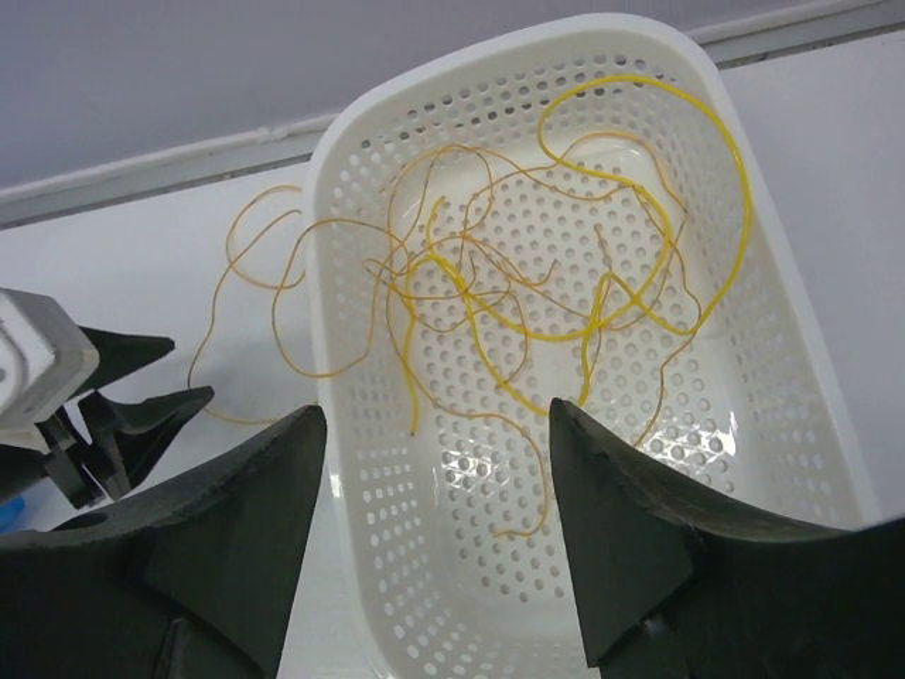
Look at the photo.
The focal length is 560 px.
the white basket at pixel 460,601 sideways distance from gripper:
right 0.8 centimetres
TCP advance needed to reach the white basket at pixel 460,601:
1.4 centimetres
